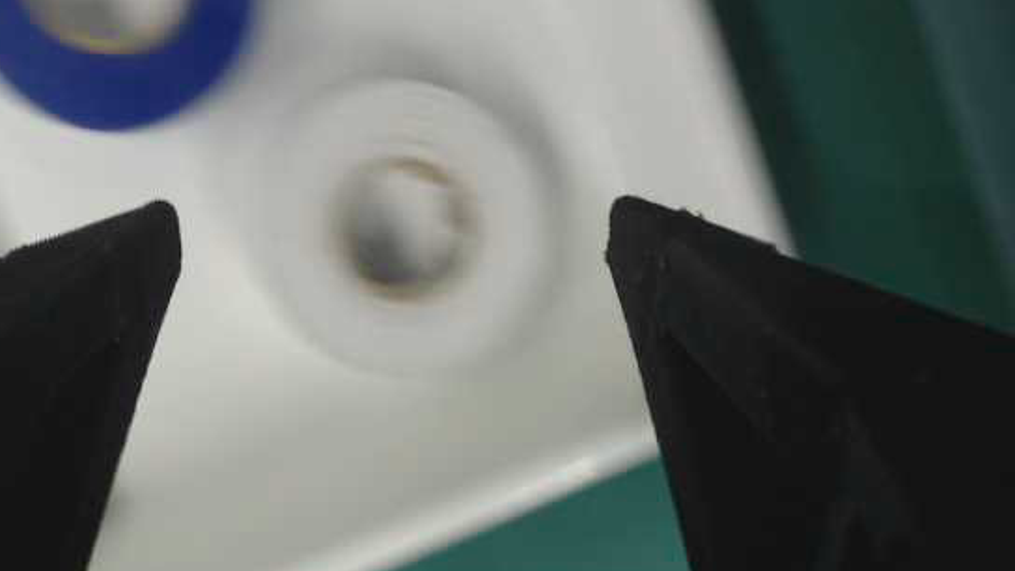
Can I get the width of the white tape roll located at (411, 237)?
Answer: 2.8 inches
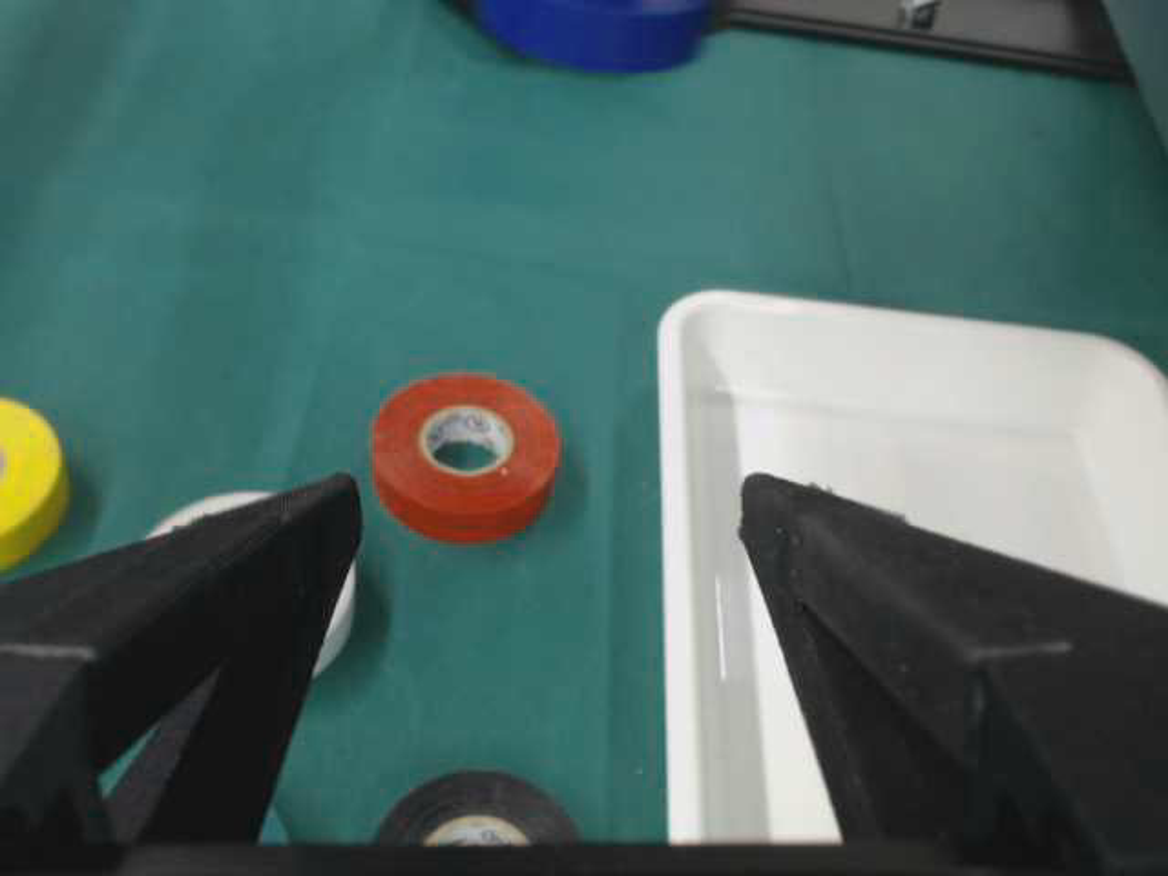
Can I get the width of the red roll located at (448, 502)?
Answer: 2.8 inches
